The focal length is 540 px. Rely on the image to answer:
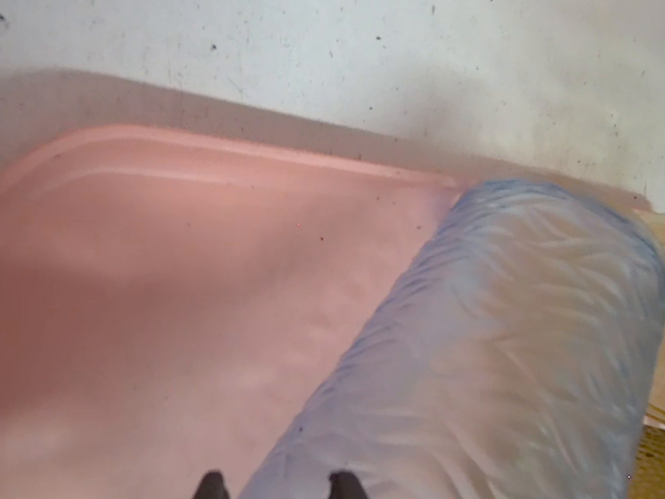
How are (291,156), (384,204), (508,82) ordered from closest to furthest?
(291,156) → (384,204) → (508,82)

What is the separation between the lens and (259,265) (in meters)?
0.14

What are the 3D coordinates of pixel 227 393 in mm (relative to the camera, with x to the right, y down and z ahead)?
(-28, 34, 141)

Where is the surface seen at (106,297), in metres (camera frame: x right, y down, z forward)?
(-0.050, 0.009, 0.114)

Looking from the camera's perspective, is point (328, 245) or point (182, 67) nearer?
point (182, 67)

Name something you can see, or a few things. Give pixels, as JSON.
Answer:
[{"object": "tall pale blue glass", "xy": [486, 396]}]

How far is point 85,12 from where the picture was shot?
10.3 cm

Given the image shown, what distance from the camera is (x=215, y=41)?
0.409ft

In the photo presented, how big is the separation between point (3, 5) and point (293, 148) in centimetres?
7.5

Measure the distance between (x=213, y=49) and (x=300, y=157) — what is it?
35 millimetres

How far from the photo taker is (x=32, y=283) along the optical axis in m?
0.10

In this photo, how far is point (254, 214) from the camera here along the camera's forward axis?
13.6cm

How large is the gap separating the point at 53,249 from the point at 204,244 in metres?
0.04

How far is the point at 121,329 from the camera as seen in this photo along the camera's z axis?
11.8 centimetres

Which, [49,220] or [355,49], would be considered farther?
[355,49]

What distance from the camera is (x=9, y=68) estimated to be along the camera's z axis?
96mm

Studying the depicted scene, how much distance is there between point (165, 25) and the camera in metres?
0.12
